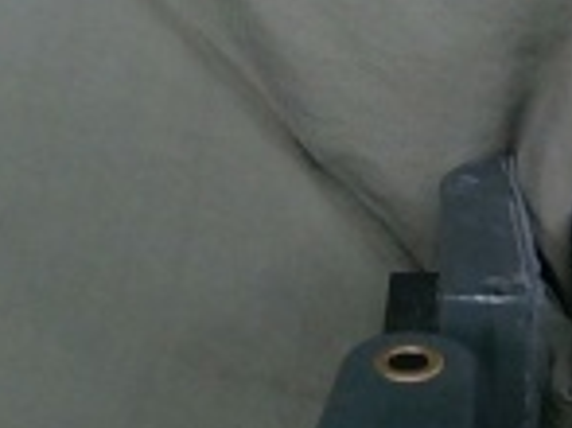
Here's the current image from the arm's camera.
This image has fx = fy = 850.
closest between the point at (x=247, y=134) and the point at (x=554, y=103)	The point at (x=554, y=103)
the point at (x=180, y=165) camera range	12 cm
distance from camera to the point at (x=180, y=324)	12 cm
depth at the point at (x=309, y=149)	12 cm
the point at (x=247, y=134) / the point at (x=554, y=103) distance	4 cm
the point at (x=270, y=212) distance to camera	12 cm
